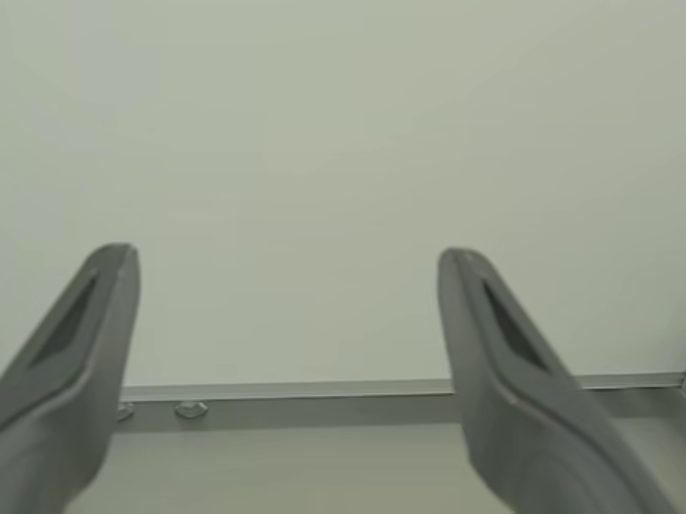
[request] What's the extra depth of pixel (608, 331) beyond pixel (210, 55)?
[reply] 0.218 meters
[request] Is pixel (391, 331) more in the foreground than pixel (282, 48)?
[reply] No
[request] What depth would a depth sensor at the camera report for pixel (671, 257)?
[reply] 0.816 meters
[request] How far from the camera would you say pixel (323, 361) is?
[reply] 0.800 meters
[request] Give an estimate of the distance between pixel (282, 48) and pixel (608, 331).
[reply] 0.474 meters
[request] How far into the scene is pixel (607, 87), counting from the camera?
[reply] 0.713 meters
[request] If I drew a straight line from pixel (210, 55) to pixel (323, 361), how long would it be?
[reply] 0.342 meters
